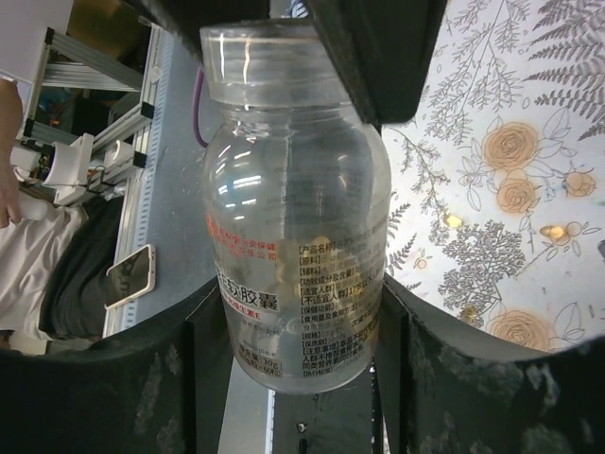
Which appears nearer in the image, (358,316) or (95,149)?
(358,316)

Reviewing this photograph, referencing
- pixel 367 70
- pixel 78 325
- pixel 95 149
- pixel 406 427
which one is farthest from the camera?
pixel 95 149

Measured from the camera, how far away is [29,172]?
0.84 metres

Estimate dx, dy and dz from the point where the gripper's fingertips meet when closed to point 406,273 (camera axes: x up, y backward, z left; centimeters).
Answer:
(-1.8, -17.8, -9.0)

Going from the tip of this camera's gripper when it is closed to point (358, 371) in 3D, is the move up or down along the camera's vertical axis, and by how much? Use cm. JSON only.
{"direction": "down", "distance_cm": 2.3}

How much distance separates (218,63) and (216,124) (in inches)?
21.13

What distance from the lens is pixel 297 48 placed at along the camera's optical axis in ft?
0.22

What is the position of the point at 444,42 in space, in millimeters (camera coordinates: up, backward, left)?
(178, -346, -131)

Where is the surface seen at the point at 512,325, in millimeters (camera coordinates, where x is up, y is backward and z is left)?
(-69, -266, -149)

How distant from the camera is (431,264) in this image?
31.4cm

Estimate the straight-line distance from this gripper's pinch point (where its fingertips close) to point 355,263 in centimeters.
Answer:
6.1

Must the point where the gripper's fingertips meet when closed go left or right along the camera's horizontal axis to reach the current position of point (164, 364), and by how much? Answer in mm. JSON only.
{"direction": "left", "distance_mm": 26}

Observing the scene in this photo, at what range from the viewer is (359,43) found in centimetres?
6.1

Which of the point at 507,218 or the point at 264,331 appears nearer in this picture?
the point at 264,331

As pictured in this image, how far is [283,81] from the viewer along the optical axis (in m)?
0.07

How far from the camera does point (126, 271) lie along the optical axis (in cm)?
65.6

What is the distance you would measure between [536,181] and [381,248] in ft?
0.77

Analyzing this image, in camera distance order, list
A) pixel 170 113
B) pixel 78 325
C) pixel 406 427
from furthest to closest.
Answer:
pixel 78 325
pixel 170 113
pixel 406 427

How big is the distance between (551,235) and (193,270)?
1.455 ft

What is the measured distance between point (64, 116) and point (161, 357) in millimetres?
2885

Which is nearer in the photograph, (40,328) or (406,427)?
(406,427)

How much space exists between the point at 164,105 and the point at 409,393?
753 millimetres

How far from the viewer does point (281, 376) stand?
0.343ft

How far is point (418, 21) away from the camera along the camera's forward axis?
6.6cm

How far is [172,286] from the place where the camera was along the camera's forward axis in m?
0.57

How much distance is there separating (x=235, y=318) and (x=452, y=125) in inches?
11.52

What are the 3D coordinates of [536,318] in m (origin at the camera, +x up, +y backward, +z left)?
(-0.061, -0.257, -0.161)
